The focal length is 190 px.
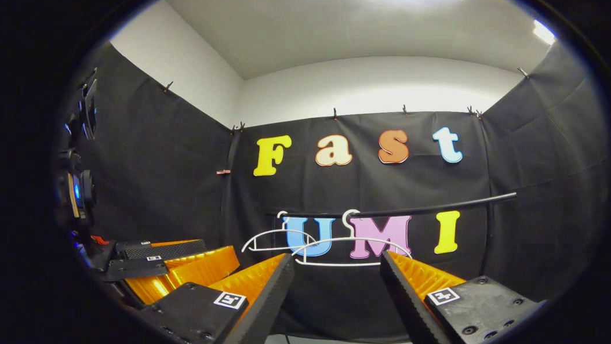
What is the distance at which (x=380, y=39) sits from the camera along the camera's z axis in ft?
4.770

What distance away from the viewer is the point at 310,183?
1.095 metres

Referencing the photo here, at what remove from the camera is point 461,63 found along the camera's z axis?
1.331 meters

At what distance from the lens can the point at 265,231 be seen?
1086 millimetres

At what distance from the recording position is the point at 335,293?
0.848 metres

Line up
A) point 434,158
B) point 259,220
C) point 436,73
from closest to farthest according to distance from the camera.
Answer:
point 434,158
point 259,220
point 436,73

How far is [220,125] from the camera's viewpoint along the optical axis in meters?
1.316

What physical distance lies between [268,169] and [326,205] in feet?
1.515

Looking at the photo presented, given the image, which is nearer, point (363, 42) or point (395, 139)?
point (395, 139)

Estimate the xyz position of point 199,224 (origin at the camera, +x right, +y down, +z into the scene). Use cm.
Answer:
(-70.4, 38.5, 101.9)

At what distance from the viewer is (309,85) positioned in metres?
1.829

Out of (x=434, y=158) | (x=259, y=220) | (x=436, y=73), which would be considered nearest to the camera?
(x=434, y=158)

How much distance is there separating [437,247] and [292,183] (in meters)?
0.969

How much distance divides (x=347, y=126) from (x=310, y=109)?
2.258ft

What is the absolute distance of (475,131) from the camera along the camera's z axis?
0.847 meters

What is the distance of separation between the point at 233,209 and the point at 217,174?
0.298 metres

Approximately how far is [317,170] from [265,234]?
56.8 cm

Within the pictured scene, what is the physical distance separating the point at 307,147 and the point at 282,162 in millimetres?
196

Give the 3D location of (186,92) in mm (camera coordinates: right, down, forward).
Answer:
(-1290, -910, 1458)

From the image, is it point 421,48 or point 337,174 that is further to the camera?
point 421,48

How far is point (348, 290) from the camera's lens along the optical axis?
0.834 metres

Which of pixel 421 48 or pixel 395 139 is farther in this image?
pixel 421 48

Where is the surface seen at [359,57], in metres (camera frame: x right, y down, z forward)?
(0.611, -1.620, 1.796)
